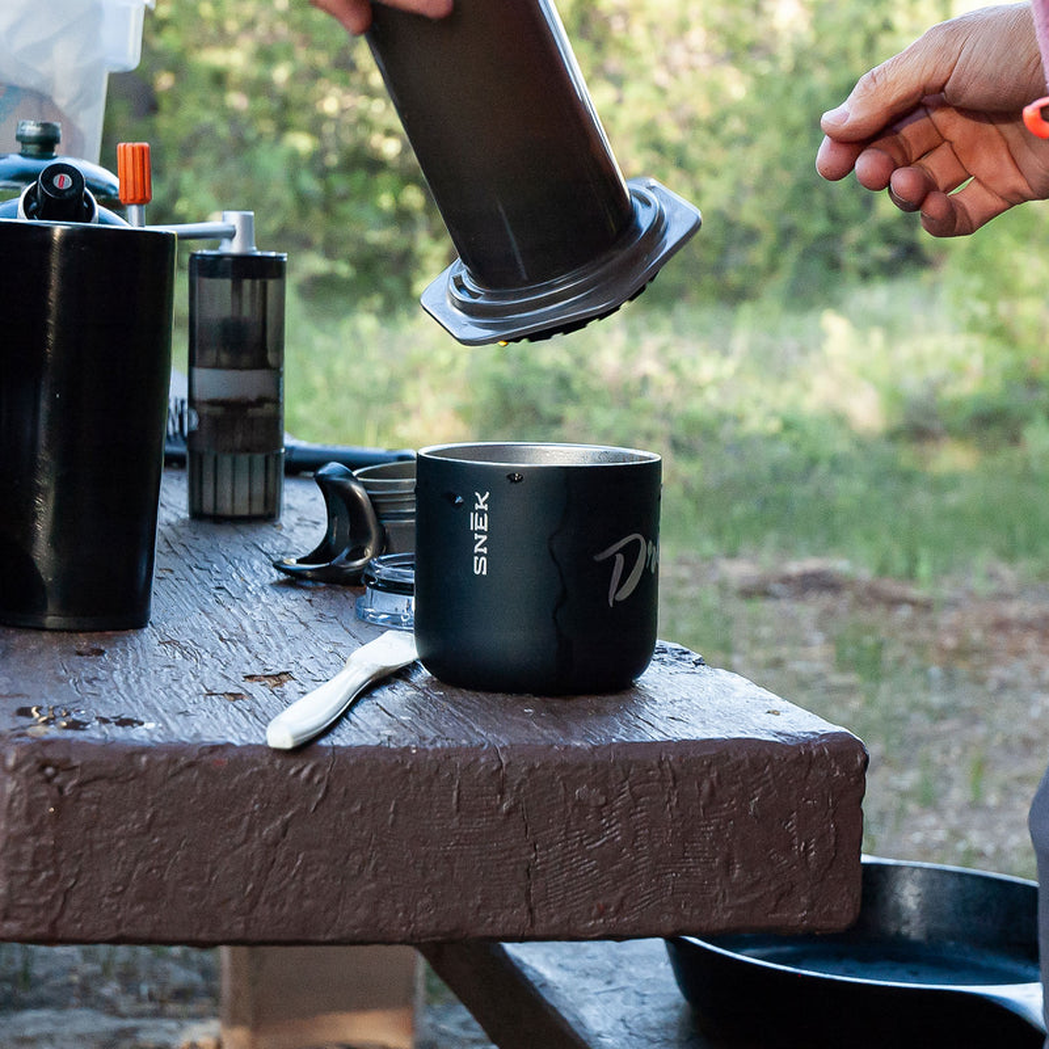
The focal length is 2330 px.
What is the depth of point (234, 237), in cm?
121.9
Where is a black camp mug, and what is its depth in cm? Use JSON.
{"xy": [538, 567], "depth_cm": 80.8}
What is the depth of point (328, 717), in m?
0.777
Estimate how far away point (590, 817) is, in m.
0.769
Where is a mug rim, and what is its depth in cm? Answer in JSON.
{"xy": [521, 446], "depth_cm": 88.6}
